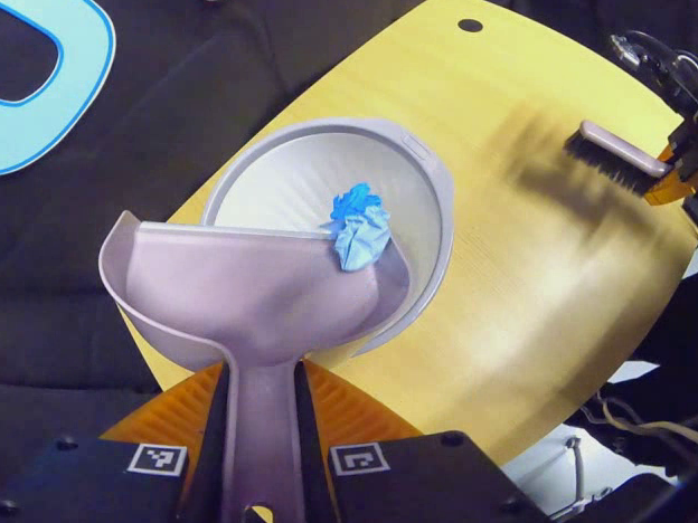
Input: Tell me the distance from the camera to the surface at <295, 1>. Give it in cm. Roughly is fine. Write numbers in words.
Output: Forty centimetres.
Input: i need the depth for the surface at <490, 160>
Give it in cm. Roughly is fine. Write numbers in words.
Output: Fifty-seven centimetres.
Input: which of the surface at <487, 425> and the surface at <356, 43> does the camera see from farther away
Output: The surface at <356, 43>.
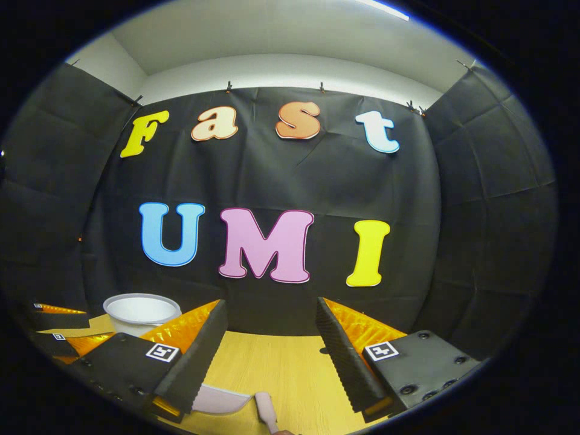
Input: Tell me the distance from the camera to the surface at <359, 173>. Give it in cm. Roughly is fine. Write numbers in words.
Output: Forty-seven centimetres.
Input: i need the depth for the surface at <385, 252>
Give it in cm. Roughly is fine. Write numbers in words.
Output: Forty-six centimetres.
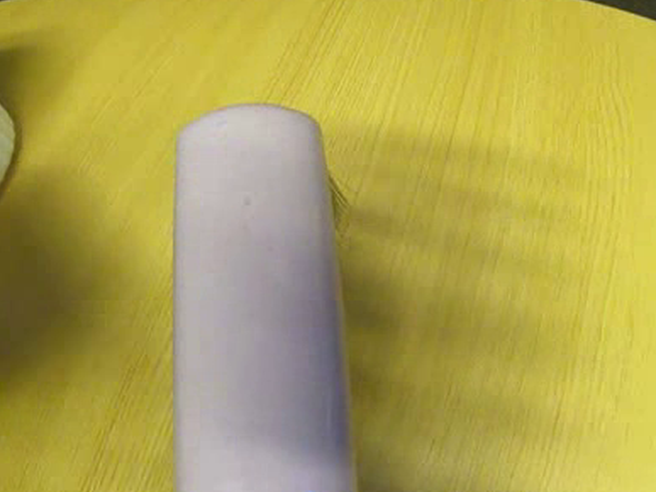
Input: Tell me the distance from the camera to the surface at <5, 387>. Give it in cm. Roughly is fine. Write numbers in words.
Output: Twenty-one centimetres.
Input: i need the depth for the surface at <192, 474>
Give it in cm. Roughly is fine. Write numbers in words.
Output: Nine centimetres.
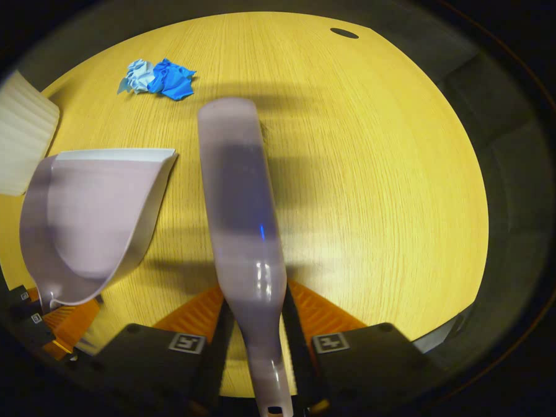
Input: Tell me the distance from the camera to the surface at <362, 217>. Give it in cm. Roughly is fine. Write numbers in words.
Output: Fifteen centimetres.
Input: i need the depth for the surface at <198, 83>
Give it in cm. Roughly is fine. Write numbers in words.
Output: Fifteen centimetres.
